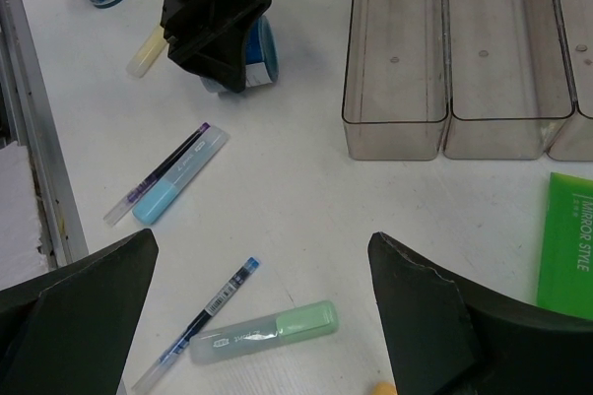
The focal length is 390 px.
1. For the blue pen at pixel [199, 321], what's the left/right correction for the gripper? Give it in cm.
5.9 cm left
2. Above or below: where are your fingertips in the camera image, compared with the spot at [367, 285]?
above
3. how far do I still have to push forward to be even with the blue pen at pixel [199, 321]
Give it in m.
0.040 m
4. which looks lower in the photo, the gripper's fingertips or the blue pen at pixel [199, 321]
the blue pen at pixel [199, 321]
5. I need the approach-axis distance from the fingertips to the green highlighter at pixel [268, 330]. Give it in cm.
2.6 cm
